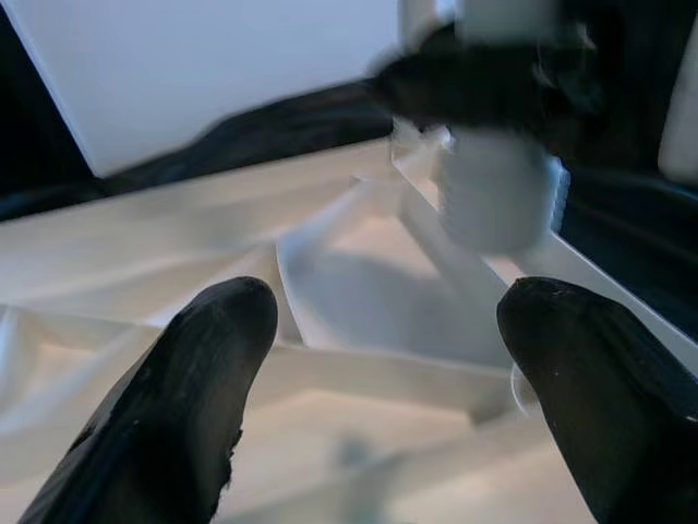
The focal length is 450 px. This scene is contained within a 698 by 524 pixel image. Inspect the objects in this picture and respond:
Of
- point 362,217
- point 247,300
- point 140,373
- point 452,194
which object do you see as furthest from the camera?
point 362,217

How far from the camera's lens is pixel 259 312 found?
9.2cm

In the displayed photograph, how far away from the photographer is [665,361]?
0.06 m

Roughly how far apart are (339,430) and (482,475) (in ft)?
0.19

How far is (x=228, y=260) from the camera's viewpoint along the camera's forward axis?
0.30m

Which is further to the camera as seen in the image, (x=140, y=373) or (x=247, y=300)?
(x=247, y=300)

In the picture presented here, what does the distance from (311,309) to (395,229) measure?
0.10 m

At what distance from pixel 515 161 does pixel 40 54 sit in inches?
20.08

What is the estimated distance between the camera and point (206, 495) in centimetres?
6.7

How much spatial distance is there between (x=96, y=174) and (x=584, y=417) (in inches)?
22.46

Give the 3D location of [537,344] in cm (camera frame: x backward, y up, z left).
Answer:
(-8.9, -1.6, -3.6)

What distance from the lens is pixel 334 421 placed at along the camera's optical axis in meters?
0.19

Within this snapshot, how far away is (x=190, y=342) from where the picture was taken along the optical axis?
68 mm

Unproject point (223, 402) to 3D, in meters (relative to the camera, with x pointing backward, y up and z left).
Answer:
(-0.073, -0.023, 0.021)

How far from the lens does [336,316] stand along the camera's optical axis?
0.25m

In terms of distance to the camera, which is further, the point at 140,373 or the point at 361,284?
the point at 361,284

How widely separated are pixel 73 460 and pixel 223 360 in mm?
23

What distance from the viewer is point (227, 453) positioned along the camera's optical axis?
0.08 meters

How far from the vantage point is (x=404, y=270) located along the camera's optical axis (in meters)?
0.28

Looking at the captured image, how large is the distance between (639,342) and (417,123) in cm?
10.7

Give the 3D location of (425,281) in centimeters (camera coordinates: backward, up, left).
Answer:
(-27.2, -1.2, -4.4)

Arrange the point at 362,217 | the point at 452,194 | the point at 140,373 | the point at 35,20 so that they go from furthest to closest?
the point at 35,20 → the point at 362,217 → the point at 452,194 → the point at 140,373
